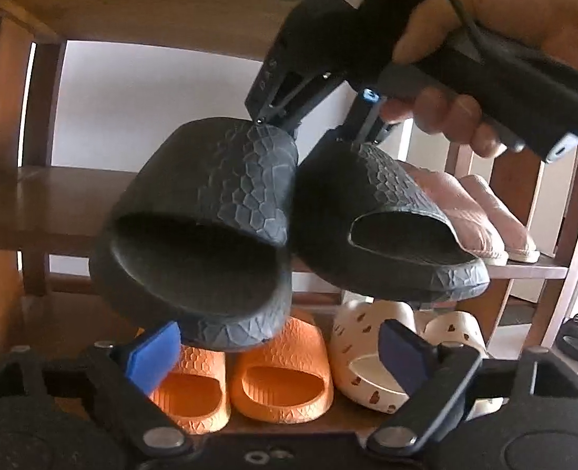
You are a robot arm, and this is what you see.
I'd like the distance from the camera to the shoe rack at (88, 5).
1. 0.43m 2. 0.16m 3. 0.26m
3. 0.26m
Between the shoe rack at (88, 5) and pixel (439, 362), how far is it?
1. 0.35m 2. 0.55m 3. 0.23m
1. 0.35m
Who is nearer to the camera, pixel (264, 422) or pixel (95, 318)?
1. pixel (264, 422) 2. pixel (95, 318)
1. pixel (264, 422)
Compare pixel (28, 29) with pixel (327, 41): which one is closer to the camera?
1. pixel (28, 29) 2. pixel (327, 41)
2. pixel (327, 41)
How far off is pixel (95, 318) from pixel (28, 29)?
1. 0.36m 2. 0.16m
1. 0.36m
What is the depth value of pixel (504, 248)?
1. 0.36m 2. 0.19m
1. 0.36m
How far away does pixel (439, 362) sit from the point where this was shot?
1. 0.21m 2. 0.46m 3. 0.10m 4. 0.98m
3. 0.10m
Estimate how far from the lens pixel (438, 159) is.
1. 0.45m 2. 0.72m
2. 0.72m
